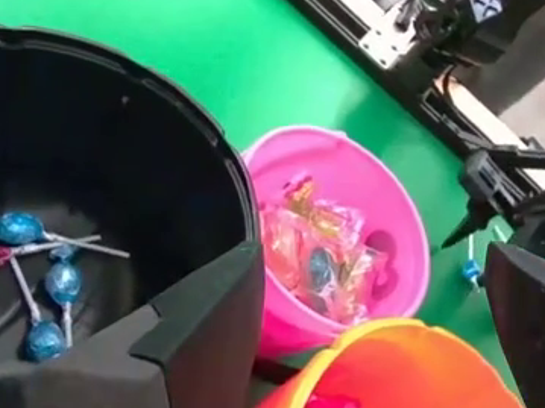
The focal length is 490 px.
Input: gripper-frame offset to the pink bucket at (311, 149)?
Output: Left 1.2 in, down 1.8 in and forward 9.8 in
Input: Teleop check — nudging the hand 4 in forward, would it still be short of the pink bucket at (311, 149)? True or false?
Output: True
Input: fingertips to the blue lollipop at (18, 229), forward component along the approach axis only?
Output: Approximately 6.7 in
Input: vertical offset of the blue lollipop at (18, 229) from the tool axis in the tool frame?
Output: Down 2.9 in
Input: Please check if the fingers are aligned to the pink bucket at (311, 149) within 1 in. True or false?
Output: False
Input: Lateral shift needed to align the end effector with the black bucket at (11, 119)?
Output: Left 7.4 in
